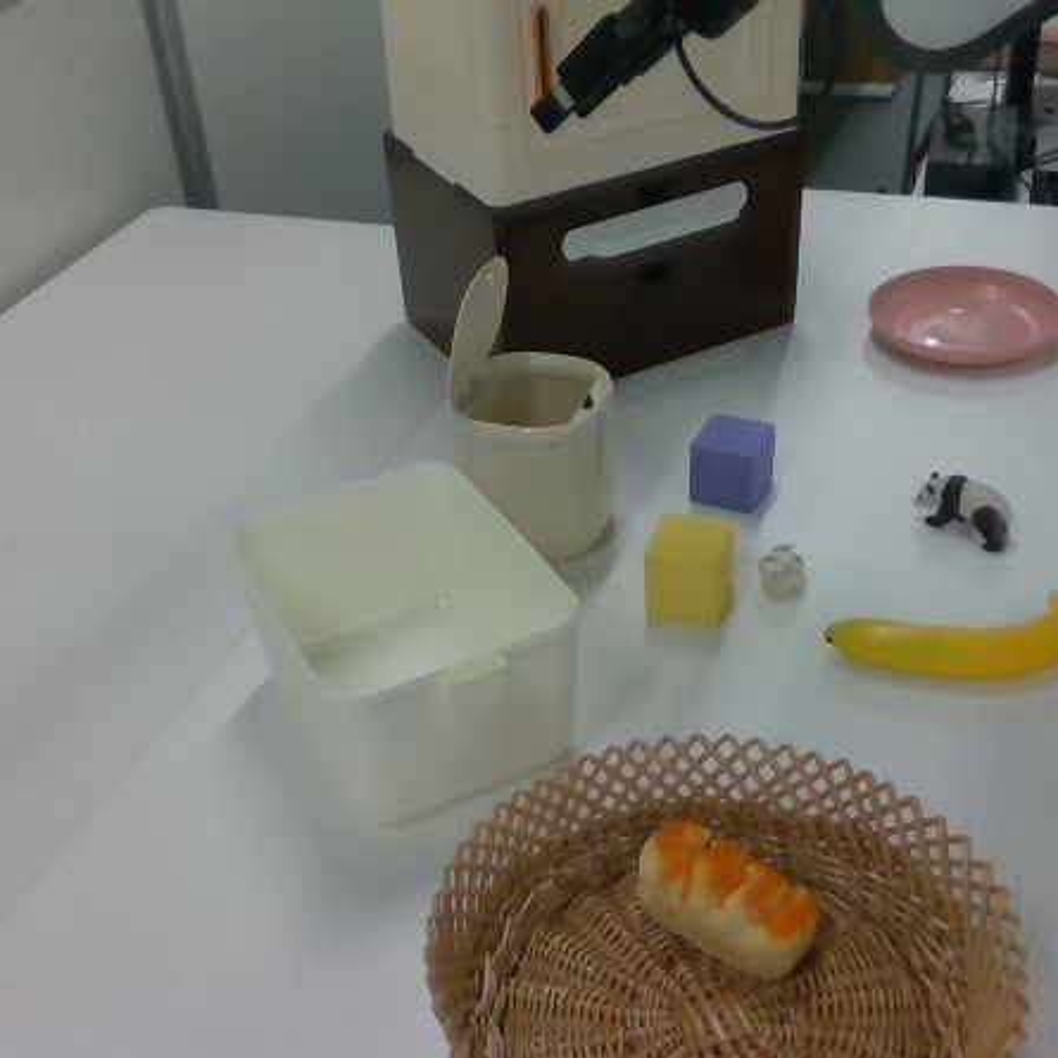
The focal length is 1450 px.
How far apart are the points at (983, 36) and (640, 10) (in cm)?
23.6
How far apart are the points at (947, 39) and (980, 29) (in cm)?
1.8
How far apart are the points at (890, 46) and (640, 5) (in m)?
0.188
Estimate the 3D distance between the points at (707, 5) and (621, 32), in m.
0.057
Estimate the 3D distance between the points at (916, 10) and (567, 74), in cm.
25.1
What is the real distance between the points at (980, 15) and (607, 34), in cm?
24.1
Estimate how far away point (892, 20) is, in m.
0.806
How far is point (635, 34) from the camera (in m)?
0.942
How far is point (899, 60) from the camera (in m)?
0.833
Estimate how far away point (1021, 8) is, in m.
0.790
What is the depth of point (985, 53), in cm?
81.5
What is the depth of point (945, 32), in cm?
80.0
